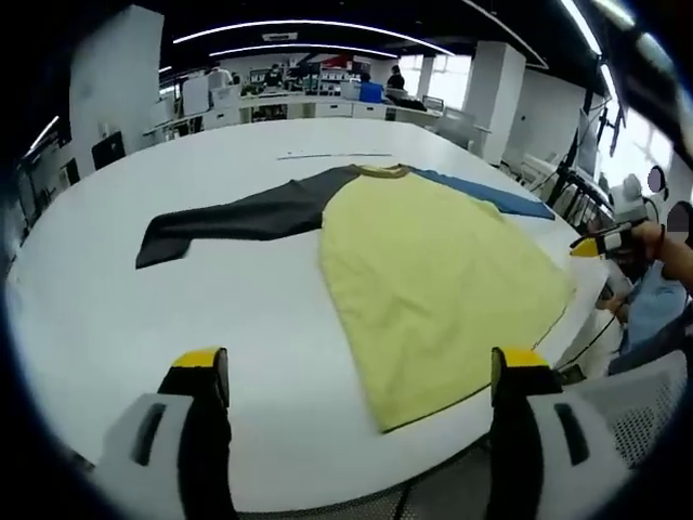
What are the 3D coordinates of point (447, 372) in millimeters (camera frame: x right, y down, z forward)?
(77, 100, 164)

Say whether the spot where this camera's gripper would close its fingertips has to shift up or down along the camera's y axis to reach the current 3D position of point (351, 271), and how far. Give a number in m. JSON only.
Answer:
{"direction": "up", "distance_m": 0.032}

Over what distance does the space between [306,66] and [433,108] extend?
11.467ft

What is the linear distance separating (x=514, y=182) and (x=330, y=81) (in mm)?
6078

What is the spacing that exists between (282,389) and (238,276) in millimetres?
126

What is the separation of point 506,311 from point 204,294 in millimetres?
328

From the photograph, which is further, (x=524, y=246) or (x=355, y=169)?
(x=355, y=169)

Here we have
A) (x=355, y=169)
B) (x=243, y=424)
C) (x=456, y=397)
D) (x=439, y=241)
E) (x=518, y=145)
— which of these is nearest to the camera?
(x=243, y=424)

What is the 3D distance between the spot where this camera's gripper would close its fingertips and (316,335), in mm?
68

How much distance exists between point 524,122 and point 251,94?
610.0cm

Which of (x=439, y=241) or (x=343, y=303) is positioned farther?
(x=439, y=241)

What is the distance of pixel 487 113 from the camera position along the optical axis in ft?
10.493

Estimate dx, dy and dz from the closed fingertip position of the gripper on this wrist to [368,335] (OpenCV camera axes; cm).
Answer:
(1.2, 1.8, 6.1)

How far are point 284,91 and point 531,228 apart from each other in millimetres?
6025

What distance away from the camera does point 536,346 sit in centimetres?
18.2

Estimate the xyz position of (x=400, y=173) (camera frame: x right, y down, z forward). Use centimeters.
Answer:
(8.9, -16.5, 44.6)

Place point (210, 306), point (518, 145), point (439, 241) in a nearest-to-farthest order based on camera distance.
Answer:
point (210, 306)
point (439, 241)
point (518, 145)

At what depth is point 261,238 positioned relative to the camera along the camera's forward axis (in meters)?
0.263

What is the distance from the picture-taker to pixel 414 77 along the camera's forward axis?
5021 millimetres

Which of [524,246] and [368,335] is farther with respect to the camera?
[524,246]

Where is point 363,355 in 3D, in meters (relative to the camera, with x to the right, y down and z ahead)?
(0.005, 0.082, 0.171)

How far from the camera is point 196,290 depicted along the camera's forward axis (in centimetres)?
19.3

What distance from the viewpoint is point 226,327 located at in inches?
6.75

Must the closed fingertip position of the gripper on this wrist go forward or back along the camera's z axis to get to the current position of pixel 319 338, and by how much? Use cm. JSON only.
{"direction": "forward", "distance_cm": 5.6}

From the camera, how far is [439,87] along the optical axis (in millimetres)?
4698

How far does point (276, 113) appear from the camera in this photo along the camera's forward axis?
402.4cm

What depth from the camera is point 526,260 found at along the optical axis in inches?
11.48
